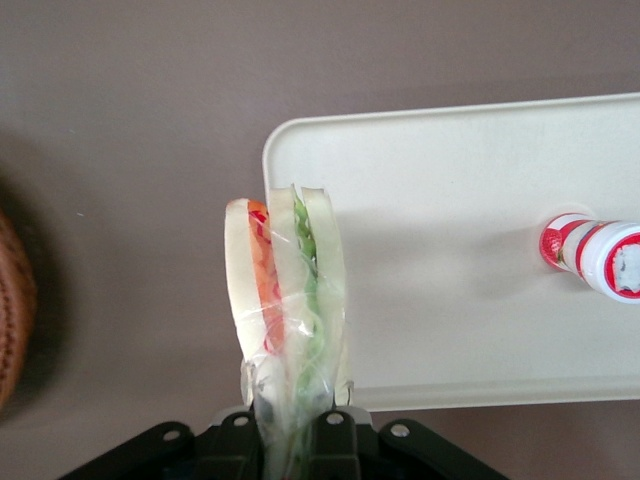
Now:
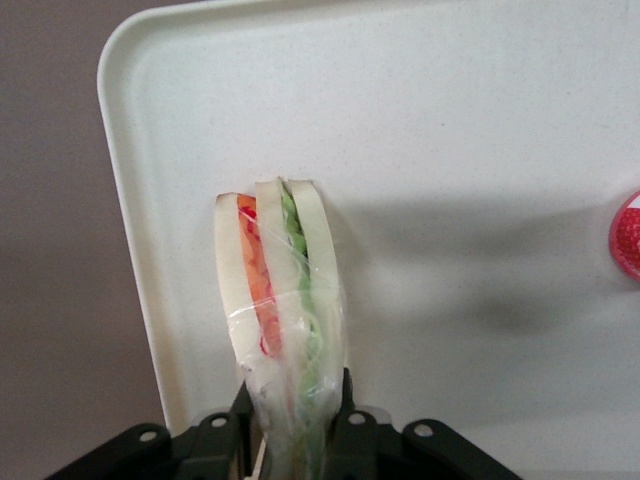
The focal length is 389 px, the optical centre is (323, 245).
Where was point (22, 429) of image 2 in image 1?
[177, 368]
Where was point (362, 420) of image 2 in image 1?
on the gripper
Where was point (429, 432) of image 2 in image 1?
on the gripper
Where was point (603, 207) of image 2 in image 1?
[536, 227]
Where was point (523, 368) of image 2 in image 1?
[495, 318]
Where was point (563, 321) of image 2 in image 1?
[516, 291]
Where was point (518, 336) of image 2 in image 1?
[492, 300]
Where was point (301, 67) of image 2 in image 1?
[376, 150]
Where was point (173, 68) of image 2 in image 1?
[303, 147]
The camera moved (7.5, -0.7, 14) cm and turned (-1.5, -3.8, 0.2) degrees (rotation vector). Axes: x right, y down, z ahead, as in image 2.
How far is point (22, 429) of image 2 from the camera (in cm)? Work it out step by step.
Same point in image 1: (177, 368)
Lens distortion: small
Without the rotation = (177, 368) rotated by (1.5, 3.8, -0.2) degrees = (207, 355)
Disparity in x = 207 − 22 = 185 px
Pixels from centre = 207 − 323 = -116 px
Depth = (focal length × move right − pixels from centre × move ahead) / disparity = (389 × 7.5 − (-116) × 14) / 185 = (2917.5 − (-1624)) / 185 = 4541.5 / 185 = 24.5 cm
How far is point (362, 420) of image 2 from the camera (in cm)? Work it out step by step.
Same point in image 1: it moves with the camera, so can't triangulate
Estimated depth ≈ 11.4 cm
